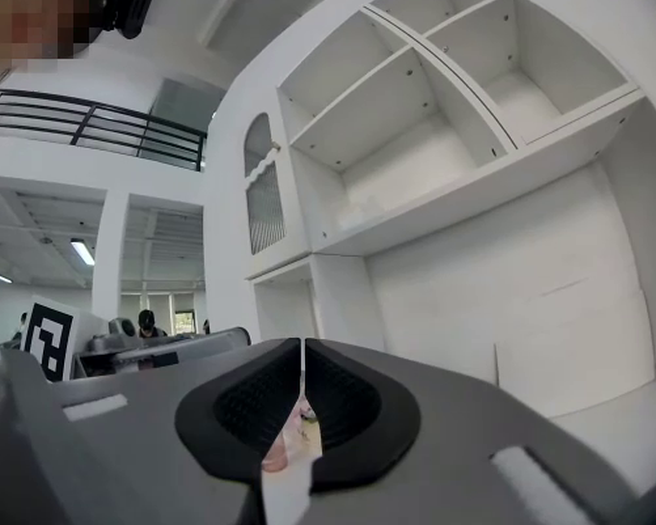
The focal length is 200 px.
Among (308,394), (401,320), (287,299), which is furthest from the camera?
(287,299)

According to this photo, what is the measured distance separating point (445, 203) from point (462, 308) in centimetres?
28.6

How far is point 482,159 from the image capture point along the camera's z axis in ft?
1.105

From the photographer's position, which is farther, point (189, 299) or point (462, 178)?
point (189, 299)

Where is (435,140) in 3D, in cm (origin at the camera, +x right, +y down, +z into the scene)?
(31.1, -32.8, 46.4)

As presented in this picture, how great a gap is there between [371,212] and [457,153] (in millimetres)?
326

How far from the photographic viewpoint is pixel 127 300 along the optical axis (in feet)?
14.011

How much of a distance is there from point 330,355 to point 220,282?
1515 millimetres

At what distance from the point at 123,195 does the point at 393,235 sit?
219.0cm

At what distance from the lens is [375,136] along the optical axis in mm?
519

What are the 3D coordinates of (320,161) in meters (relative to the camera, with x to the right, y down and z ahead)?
(-0.020, -0.321, 0.581)

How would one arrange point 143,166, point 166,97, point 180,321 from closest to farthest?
point 143,166, point 166,97, point 180,321

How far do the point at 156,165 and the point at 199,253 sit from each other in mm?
2239

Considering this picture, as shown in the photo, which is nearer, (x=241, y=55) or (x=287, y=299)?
(x=287, y=299)

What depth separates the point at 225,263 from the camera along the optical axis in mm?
1303

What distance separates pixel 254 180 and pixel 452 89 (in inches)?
22.75

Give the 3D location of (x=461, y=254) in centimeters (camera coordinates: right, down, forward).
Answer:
(32.6, -1.2, 44.6)

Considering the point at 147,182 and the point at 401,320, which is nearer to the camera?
the point at 401,320

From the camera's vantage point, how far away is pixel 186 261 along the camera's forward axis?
3.582 m

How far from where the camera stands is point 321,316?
40.8 cm

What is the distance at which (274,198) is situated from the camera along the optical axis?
510 millimetres

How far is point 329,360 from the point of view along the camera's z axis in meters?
0.092

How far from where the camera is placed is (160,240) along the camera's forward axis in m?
2.440
